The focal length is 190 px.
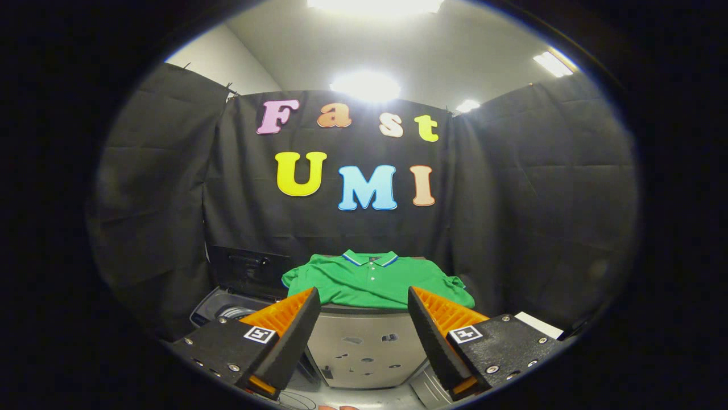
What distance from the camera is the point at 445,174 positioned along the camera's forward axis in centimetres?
117.3

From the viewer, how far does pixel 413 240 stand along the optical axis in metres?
1.149

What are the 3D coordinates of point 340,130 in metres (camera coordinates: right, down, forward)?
(-0.177, -0.602, 1.076)

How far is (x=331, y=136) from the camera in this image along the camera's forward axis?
3.505 ft

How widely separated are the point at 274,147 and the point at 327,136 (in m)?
0.347

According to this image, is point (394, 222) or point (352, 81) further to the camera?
point (352, 81)

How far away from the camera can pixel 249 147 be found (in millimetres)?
911

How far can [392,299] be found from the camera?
1.085 feet

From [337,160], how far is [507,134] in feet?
3.622

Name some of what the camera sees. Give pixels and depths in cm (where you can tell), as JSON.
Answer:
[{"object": "green polo shirt", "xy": [371, 279], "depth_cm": 41.5}, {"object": "washing machine", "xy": [225, 310]}, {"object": "grey metal cabinet", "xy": [364, 347], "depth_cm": 34.1}]

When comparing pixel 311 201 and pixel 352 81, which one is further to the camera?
pixel 352 81

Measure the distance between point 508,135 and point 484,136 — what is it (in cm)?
19.0

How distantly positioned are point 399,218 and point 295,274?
2.702 ft

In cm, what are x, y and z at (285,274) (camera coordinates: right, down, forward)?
(-21.3, 18.1, 41.8)

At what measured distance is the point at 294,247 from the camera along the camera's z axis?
3.412 ft

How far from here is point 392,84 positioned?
215.2 cm

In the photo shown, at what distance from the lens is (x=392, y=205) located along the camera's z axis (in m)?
1.126

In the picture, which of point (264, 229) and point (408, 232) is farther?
point (408, 232)
